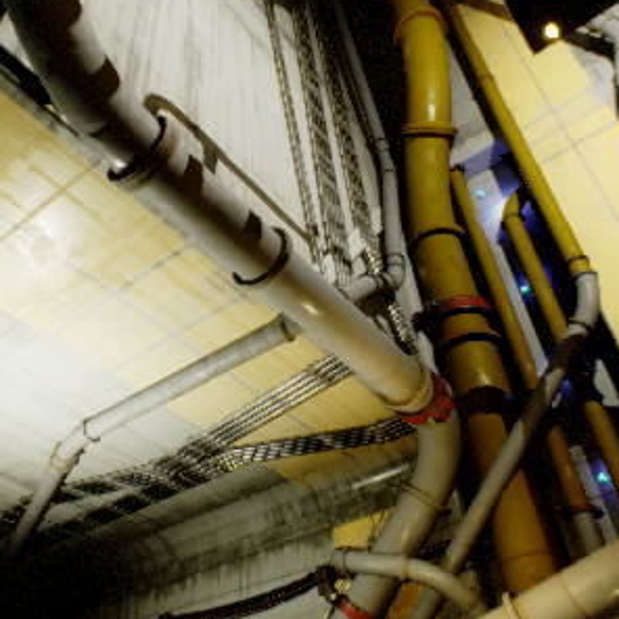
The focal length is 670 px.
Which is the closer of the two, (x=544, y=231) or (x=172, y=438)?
(x=172, y=438)

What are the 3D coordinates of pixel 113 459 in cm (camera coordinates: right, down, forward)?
(-275, 207, 905)

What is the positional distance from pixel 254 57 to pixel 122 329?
4.81 m

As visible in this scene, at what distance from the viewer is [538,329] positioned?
9829 mm

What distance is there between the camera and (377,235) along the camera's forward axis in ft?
35.4

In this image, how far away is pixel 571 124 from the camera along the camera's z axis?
35.5 feet

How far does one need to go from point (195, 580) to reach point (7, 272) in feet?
20.8

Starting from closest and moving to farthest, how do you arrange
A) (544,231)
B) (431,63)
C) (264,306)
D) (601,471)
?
(264,306) < (601,471) < (544,231) < (431,63)

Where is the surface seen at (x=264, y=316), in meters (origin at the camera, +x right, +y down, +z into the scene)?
(-0.51, 0.07, 7.08)

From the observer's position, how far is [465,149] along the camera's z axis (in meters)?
11.9

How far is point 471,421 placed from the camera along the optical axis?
8870mm

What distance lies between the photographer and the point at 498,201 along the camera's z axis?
37.7ft

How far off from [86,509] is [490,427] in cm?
612

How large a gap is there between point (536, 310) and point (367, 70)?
25.3 feet

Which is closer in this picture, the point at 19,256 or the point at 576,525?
the point at 19,256

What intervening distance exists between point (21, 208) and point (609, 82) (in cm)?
913

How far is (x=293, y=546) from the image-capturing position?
972cm

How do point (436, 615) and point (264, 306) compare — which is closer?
point (264, 306)

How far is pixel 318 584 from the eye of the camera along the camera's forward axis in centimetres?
911

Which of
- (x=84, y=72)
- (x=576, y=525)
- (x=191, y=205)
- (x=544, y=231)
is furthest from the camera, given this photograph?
(x=544, y=231)

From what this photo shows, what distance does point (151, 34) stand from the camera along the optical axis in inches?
276

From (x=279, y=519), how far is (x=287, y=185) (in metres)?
5.02

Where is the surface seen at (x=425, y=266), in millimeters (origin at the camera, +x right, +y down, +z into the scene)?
(1743, -678, 10735)
